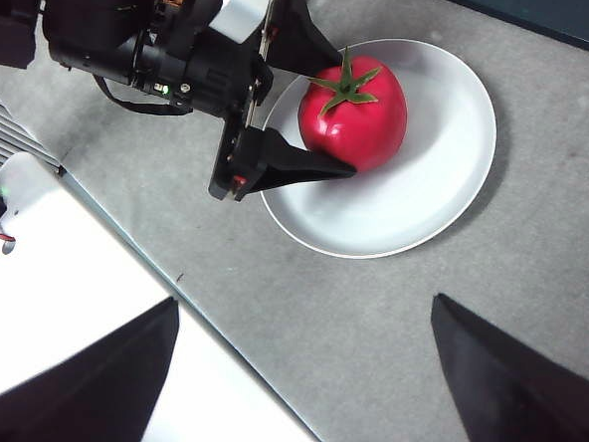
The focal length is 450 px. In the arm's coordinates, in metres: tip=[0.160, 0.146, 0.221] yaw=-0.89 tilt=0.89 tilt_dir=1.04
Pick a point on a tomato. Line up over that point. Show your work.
Tomato: at (351, 113)
Going straight down, the gripper lands at: (427, 373)
Error right in the picture ≈ -0.020 m
Error up in the picture ≈ 0.155 m
Picture right, in the arm's axes = (cos(yaw), sin(yaw)) = (cos(-0.89), sin(-0.89)) = (0.629, -0.777)
Picture up, in the arm's axes = (-sin(yaw), cos(yaw)) = (0.777, 0.629)
Move = error right × picture right + error up × picture up = -0.020 × (0.629, -0.777) + 0.155 × (0.777, 0.629) = (0.108, 0.113) m
New position = tip + move = (0.160, 0.146) + (0.108, 0.113) = (0.268, 0.259) m
Length of the move = √(0.108² + 0.113²) = 0.156 m
Lined up before moving (within 0.02 m)? 0.156 ≥ 0.02, so no
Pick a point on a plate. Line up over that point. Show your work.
Plate: at (382, 212)
Going straight down, the gripper lands at: (427, 373)
Error right in the picture ≈ -0.019 m
Error up in the picture ≈ 0.112 m
Picture right, in the arm's axes = (cos(yaw), sin(yaw)) = (cos(-0.89), sin(-0.89)) = (0.629, -0.777)
Picture up, in the arm's axes = (-sin(yaw), cos(yaw)) = (0.777, 0.629)
Move = error right × picture right + error up × picture up = -0.019 × (0.629, -0.777) + 0.112 × (0.777, 0.629) = (0.075, 0.085) m
New position = tip + move = (0.160, 0.146) + (0.075, 0.085) = (0.235, 0.231) m
Length of the move = √(0.075² + 0.085²) = 0.113 m
Lined up before moving (within 0.02 m)? 0.113 ≥ 0.02, so no
